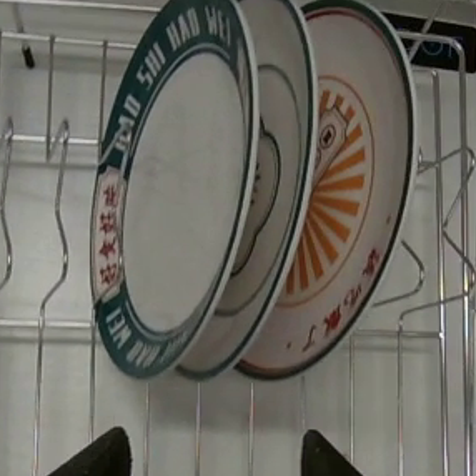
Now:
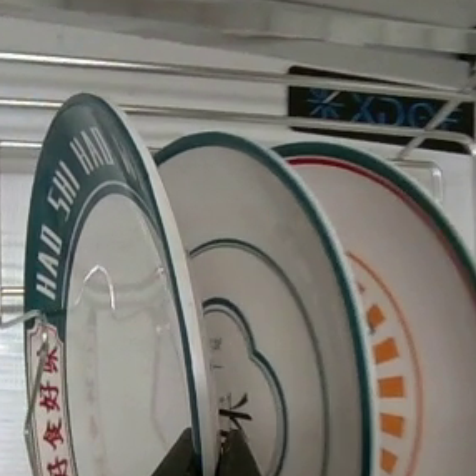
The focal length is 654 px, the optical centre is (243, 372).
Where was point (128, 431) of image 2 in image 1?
[181, 197]
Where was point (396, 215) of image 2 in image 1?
[363, 38]
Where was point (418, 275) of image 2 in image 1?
[375, 75]
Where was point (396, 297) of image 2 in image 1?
[365, 98]
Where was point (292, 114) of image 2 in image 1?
hidden
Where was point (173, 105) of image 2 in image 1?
hidden
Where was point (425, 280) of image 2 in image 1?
[379, 76]
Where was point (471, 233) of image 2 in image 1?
out of view
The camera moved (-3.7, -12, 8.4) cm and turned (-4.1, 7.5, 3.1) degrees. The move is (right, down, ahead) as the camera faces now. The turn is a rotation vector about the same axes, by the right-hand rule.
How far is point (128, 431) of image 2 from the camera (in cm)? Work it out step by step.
Same point in image 1: (181, 197)
Lens distortion: small
With the camera's turn undone = (181, 197) rotated by (4.1, -7.5, -3.1) degrees = (79, 147)
Parallax in y = 147 - 431 = -284 px
Pixels from centre = 147 - 372 = -225 px
Depth = (focal length * move down - pixels from centre * move ahead) / parallax = (654 * (-12) - (-225) * 8.4) / (-284) = (-7848 - (-1890)) / (-284) = -5958 / (-284) = 21.0 cm
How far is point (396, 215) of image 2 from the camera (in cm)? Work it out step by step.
Same point in image 1: (363, 38)
Lens distortion: small
With the camera's turn undone = (363, 38) rotated by (4.1, -7.5, -3.1) degrees = (259, -22)
Parallax in y = -22 - 215 = -237 px
Pixels from centre = -22 - 372 = -394 px
Depth = (focal length * move down - pixels from centre * move ahead) / parallax = (654 * (-12) - (-394) * 8.4) / (-237) = (-7848 - (-3309.6)) / (-237) = -4538.4 / (-237) = 19.1 cm
